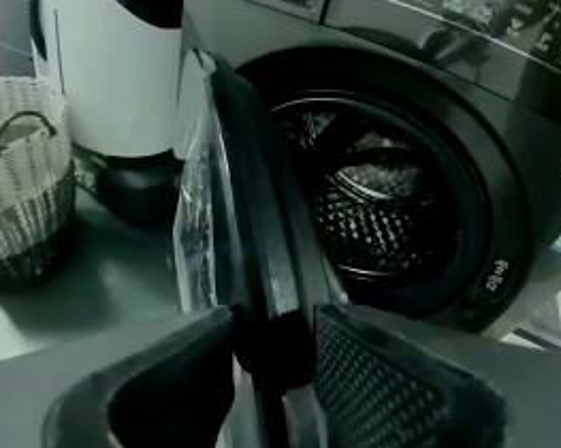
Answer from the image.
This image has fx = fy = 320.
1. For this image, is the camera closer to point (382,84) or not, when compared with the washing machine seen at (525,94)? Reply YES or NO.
NO
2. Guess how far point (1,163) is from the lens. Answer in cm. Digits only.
46
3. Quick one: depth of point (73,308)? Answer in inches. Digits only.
29
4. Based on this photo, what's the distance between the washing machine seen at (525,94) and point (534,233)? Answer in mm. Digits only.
153
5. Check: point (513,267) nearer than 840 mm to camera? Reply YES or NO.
YES
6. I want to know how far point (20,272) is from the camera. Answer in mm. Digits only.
660
